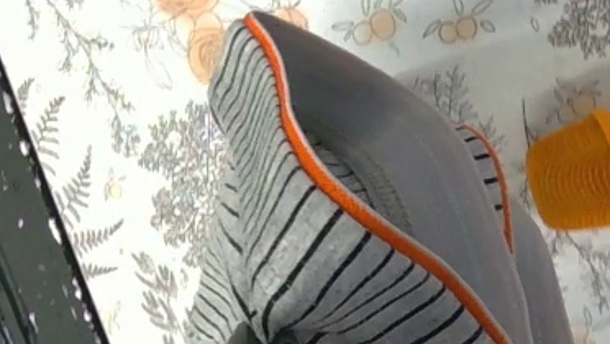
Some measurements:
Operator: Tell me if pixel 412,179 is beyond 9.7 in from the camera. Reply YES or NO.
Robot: NO
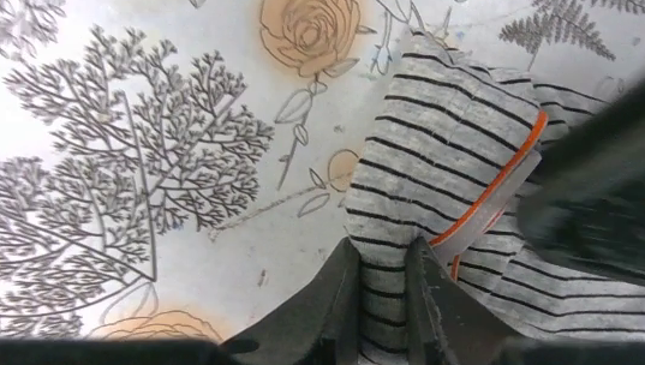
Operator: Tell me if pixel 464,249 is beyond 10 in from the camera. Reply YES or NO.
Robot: NO
